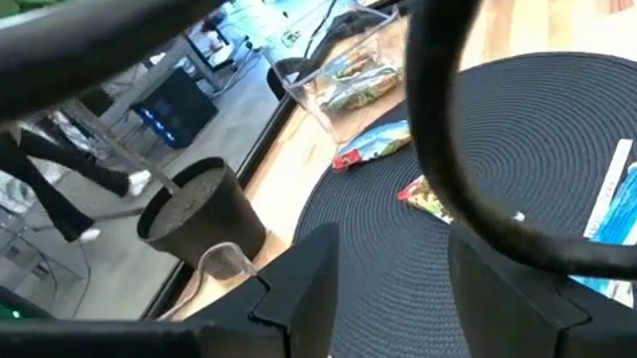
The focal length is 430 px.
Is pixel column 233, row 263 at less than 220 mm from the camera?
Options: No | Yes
No
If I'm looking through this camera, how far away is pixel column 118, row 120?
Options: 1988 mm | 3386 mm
3386 mm
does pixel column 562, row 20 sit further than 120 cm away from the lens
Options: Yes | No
No
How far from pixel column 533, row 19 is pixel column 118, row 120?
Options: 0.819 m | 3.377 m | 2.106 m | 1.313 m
3.377 m
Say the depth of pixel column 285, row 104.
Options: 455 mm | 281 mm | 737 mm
737 mm
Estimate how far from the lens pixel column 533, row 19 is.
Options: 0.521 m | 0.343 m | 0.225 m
0.521 m
